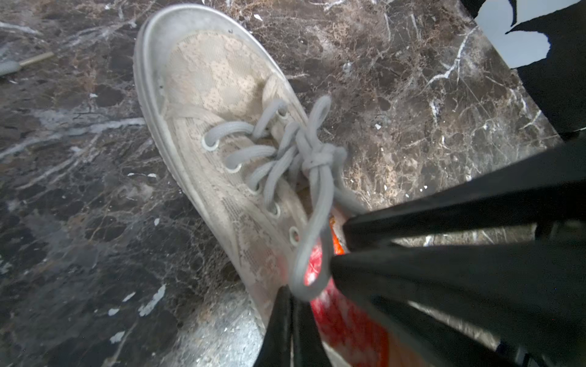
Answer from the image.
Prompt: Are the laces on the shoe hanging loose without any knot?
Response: No, they're tied.

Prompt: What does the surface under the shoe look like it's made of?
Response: It looks like dark, veined marble or a marble-patterned material.

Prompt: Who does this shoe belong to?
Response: I can't tell from the photo who owns the shoe.

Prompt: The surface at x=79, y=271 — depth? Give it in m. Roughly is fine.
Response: It's about 0.12 m away.

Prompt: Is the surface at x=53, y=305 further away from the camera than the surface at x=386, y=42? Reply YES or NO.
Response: NO.

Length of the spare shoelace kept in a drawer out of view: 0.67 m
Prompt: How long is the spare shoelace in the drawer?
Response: The spare shoelace is 0.67 m long.

